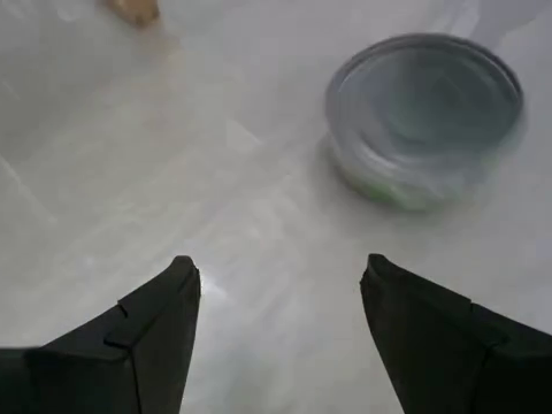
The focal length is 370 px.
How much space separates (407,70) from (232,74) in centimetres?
10.0

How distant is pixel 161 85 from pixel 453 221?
18.0cm

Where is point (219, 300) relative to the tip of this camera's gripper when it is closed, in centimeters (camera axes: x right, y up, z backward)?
(-2.8, -2.4, -6.2)

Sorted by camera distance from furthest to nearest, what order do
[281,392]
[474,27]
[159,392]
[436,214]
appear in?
1. [474,27]
2. [436,214]
3. [281,392]
4. [159,392]

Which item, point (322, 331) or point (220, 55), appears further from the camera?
point (220, 55)

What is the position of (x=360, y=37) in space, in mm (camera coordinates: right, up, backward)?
(54, 110, -248)

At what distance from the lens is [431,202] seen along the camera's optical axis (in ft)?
0.65

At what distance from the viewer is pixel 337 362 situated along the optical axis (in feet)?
0.54

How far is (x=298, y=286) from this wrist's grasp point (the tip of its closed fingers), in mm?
70

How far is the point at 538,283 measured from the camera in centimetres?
18.7

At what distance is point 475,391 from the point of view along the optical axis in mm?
63

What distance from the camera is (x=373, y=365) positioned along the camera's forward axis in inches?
6.52

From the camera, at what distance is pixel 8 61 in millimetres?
220

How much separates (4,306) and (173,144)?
115 millimetres

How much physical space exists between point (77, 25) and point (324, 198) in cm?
19.9

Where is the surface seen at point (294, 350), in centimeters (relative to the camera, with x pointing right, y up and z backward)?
(0.8, -6.3, -16.5)

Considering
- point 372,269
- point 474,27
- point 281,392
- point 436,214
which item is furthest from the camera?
point 474,27

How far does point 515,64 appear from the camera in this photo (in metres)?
0.25

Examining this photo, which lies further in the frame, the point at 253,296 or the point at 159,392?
the point at 253,296

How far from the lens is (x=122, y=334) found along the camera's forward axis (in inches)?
2.37

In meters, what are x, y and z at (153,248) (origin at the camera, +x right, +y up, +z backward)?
(-0.061, -0.021, -0.179)

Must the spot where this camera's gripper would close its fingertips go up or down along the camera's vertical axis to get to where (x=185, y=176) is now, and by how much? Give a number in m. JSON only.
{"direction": "up", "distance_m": 0.036}

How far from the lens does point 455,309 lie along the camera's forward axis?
0.239ft

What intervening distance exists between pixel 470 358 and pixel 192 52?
226 millimetres

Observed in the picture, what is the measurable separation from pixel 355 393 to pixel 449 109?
13.9cm

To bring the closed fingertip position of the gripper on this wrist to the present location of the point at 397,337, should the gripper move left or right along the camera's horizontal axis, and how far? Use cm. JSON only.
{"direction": "right", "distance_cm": 2.7}

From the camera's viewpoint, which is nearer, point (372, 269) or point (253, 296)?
point (372, 269)
